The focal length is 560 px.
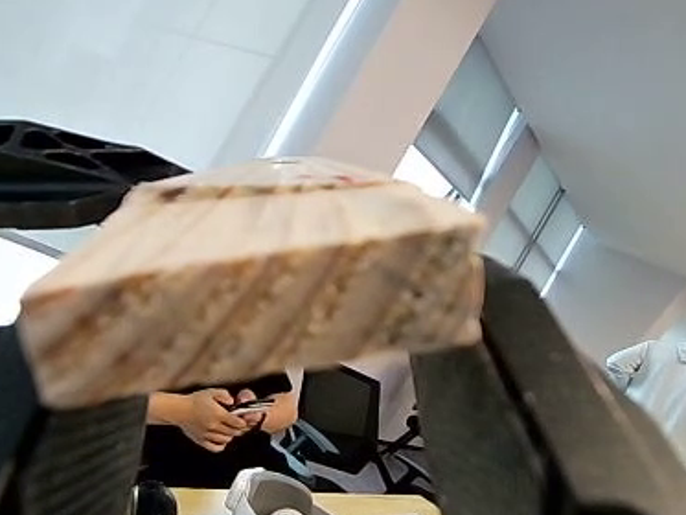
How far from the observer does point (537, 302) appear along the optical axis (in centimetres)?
7.3

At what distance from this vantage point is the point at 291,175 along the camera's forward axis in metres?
0.085

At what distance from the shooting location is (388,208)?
69 millimetres

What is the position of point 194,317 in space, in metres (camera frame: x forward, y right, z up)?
(0.059, -0.016, -0.006)

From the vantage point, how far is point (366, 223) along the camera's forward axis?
0.212 ft

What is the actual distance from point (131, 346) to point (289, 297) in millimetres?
18

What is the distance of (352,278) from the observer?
6.1cm

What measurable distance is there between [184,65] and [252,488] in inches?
50.65

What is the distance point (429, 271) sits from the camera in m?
0.063

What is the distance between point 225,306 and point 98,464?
3.2cm

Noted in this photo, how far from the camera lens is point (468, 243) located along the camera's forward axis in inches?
2.49

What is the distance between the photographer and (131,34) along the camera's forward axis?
145.6cm

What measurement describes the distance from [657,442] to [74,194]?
4.45 inches

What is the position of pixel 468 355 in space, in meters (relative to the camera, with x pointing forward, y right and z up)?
(0.071, 0.015, -0.012)

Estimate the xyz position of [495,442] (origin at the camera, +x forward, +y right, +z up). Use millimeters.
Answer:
(66, 17, -20)

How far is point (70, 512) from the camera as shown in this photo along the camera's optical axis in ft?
0.213
